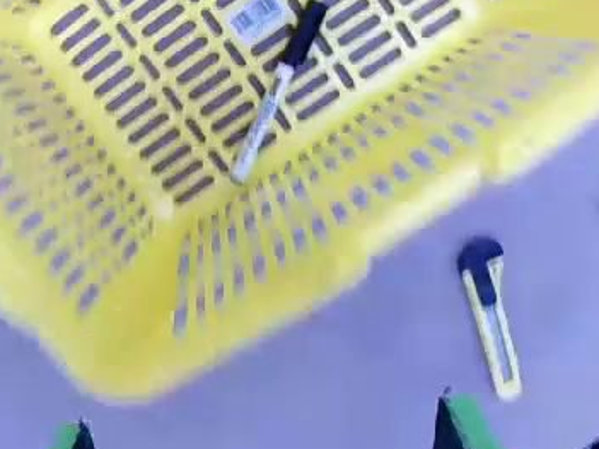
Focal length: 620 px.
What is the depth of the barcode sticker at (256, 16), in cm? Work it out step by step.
True size ≈ 4.0 cm
Edges: (234, 30), (284, 0)
Size in pixels = sqrt((284 - 234)^2 + (30 - 0)^2) = 58 px
Depth = focal length * true size / size in pixels = 620 * 4.0 / 58 = 42.8 cm
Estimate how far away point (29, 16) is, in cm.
39.8
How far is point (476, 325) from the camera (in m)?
0.458
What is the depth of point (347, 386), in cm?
48.1
